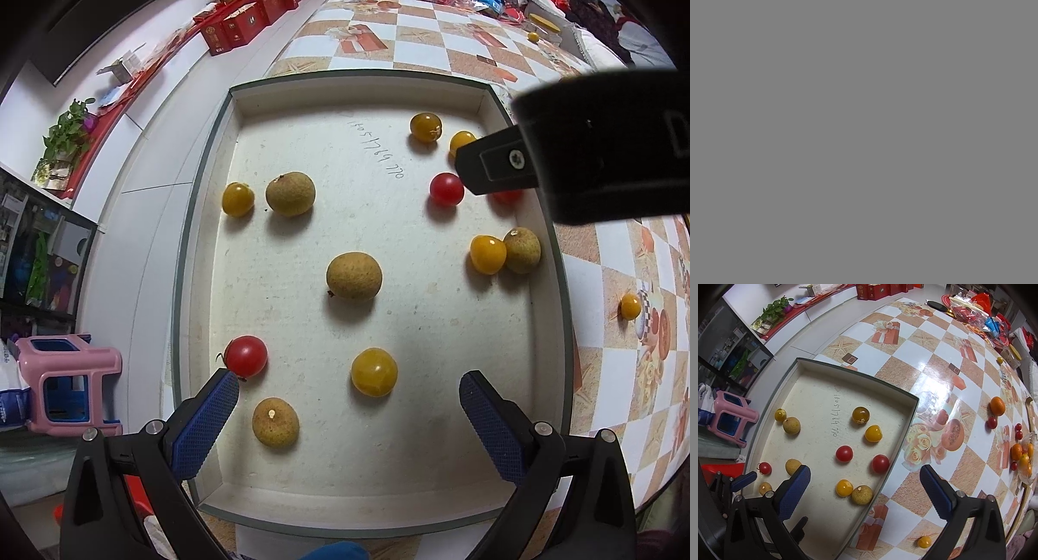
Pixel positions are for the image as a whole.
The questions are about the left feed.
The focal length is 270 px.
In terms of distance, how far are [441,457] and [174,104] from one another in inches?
71.16

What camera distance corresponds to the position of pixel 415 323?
0.457ft

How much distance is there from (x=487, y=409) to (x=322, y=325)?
92 millimetres

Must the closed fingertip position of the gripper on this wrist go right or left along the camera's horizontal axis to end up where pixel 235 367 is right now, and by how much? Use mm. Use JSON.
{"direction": "left", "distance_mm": 56}

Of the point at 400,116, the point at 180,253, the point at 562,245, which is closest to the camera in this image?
the point at 180,253

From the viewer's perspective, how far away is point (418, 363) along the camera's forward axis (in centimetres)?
13.5

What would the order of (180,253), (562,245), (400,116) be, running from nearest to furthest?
(180,253), (562,245), (400,116)

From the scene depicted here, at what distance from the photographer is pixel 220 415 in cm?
8.9

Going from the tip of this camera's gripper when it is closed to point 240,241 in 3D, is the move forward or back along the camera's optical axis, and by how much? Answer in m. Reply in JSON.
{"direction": "forward", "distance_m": 0.024}

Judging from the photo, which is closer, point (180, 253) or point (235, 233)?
point (180, 253)

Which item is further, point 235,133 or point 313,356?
point 235,133

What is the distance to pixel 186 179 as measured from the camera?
860mm

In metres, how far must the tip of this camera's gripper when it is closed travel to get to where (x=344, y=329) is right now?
0.02

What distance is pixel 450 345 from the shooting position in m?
0.14

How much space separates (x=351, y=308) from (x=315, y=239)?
0.04m

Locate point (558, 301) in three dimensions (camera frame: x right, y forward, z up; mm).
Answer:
(117, 113, -4)

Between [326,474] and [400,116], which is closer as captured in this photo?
[326,474]

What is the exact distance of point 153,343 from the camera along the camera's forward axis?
0.75m

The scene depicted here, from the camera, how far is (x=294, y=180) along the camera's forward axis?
0.13 metres

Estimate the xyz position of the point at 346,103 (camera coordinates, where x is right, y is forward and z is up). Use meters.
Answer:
(-0.001, 0.172, 0.151)

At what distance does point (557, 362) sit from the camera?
112 millimetres

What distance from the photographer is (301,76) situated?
14.6 centimetres

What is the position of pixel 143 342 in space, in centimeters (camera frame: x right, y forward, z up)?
(-74.1, 74.9, -17.3)

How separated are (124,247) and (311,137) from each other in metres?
1.15

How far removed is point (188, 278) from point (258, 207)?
0.06 m

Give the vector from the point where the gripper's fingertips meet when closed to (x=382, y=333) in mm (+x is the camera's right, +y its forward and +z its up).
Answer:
(19, 9, 14)

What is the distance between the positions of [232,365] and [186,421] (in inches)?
2.13
